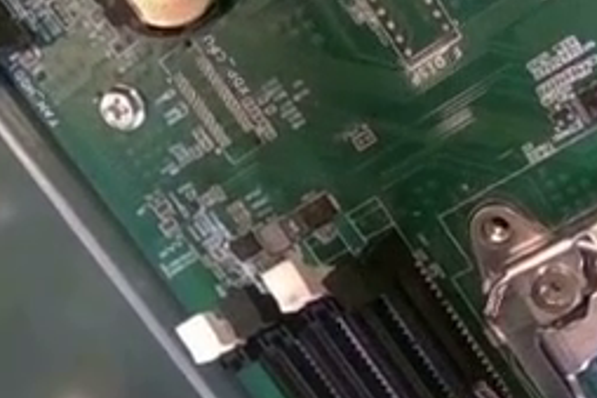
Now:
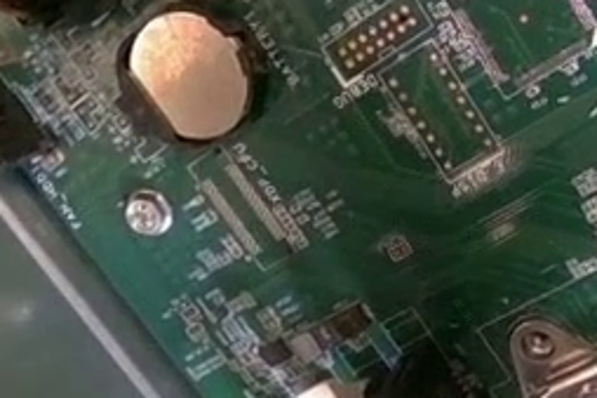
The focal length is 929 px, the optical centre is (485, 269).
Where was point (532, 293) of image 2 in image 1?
[490, 179]
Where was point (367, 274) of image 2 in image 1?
[333, 164]
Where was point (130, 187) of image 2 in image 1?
[104, 81]
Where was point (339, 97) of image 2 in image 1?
out of view
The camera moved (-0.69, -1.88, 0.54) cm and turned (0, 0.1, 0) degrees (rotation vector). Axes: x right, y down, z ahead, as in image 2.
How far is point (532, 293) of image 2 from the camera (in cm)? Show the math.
Match in image 1: (490, 179)
Lens distortion: small
Without the rotation = (490, 179) rotated by (0, -0.1, 0) degrees = (488, 179)
Shift in y = 179 - 293 = -114 px
Pixels from centre = 179 - 269 = -90 px
Depth = (focal length * move down - pixels from centre * move ahead) / shift = (929 * (-1.88) - (-90) * 0.54) / (-114) = (-1746.52 - (-48.6)) / (-114) = -1697.92 / (-114) = 14.9 cm
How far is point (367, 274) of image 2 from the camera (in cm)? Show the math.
Match in image 1: (333, 164)
Lens distortion: small
Without the rotation = (333, 164) rotated by (0, -0.1, 0) degrees = (331, 164)
Shift in y = 164 - 274 = -110 px
Pixels from centre = 164 - 269 = -105 px
Depth = (focal length * move down - pixels from centre * move ahead) / shift = (929 * (-1.88) - (-105) * 0.54) / (-110) = (-1746.52 - (-56.7)) / (-110) = -1689.82 / (-110) = 15.4 cm
